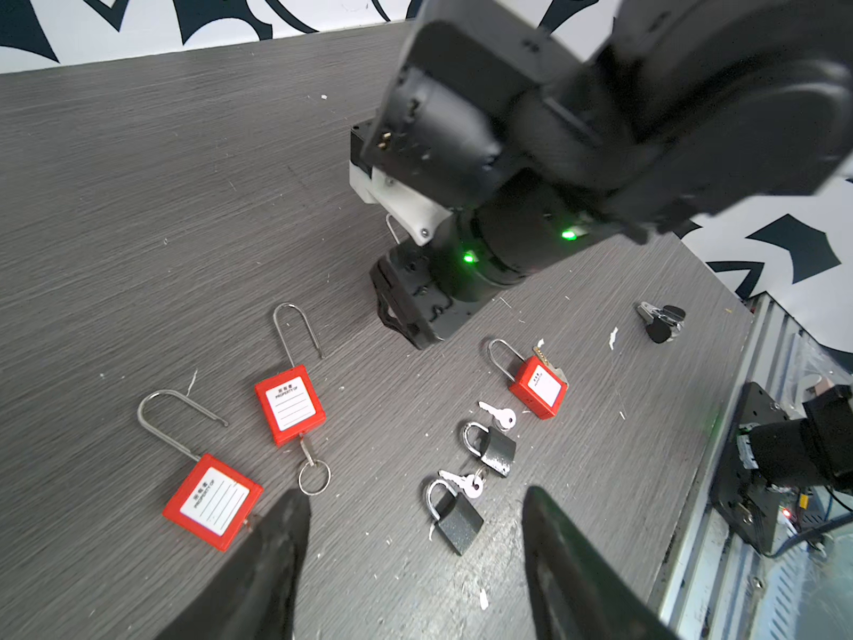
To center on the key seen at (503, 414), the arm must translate right.
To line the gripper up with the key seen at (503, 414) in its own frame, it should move 91 millimetres to the right and 155 millimetres down.
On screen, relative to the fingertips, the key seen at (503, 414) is higher.
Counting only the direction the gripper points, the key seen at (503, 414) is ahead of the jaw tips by 203 millimetres.
